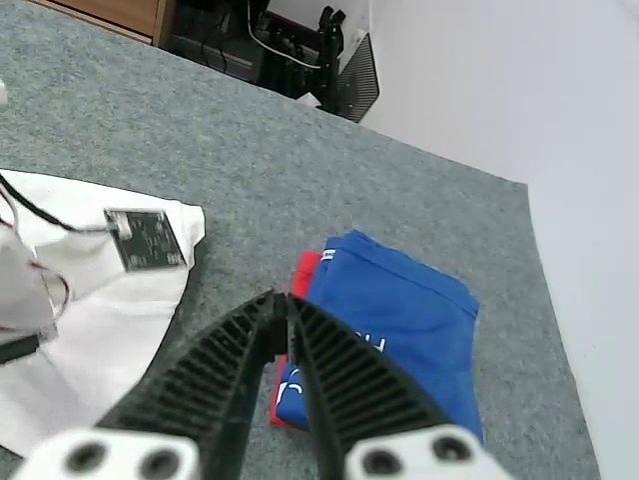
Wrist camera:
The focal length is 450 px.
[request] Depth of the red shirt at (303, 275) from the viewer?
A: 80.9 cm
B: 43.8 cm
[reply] B
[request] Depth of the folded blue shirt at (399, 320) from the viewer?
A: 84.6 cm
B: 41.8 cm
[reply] B
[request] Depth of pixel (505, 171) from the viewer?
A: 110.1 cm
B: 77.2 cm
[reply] B
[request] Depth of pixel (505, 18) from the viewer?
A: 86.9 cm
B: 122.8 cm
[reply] A
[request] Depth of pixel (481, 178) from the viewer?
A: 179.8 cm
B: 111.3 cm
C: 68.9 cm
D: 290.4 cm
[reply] C
